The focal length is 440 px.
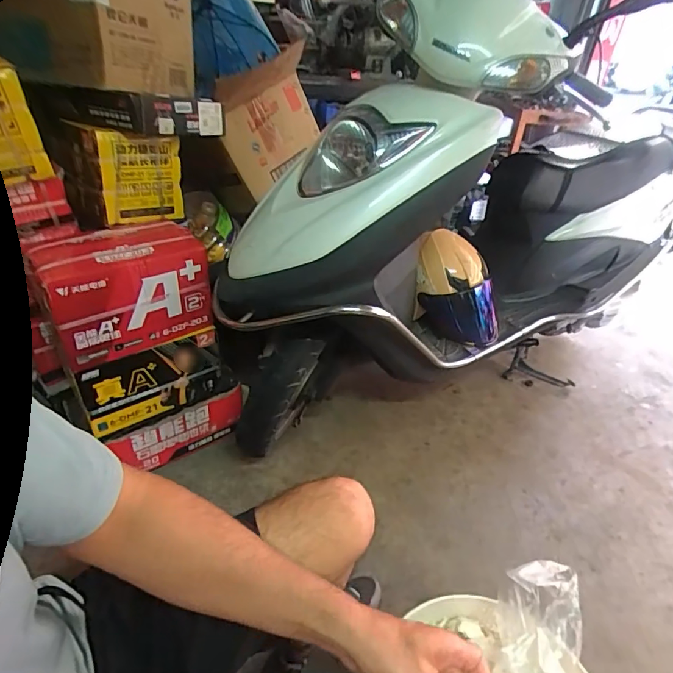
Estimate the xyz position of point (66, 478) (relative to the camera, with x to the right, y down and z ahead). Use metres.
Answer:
(-0.198, 0.104, 0.324)

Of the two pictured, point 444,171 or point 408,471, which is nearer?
point 444,171

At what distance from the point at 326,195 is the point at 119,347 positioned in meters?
0.553

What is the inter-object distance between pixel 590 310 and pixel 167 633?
1346 mm

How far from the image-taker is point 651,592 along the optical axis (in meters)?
1.045

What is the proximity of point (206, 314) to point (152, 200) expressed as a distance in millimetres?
304

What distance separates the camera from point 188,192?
4.647 ft

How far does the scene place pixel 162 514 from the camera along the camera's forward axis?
386mm

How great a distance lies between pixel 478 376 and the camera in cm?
166.8

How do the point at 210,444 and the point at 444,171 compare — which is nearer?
the point at 444,171

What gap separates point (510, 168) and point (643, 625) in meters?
1.204

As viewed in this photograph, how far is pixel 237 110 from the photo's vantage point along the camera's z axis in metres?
1.217

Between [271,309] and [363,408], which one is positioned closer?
[271,309]

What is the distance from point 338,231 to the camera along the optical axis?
878 mm

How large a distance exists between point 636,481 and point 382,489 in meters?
0.787

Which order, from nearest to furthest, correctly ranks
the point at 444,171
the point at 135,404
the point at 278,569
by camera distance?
the point at 278,569 → the point at 444,171 → the point at 135,404

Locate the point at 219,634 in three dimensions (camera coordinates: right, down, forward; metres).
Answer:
(-0.136, 0.348, 0.517)

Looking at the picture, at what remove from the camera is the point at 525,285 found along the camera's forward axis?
1.401 metres

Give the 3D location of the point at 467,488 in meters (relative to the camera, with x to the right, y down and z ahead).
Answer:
(0.366, 0.423, 1.234)

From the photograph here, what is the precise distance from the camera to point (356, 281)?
897 millimetres

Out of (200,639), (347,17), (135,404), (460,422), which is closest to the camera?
(200,639)

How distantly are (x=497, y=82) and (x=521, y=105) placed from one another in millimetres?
1758

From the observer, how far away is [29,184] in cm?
91.8
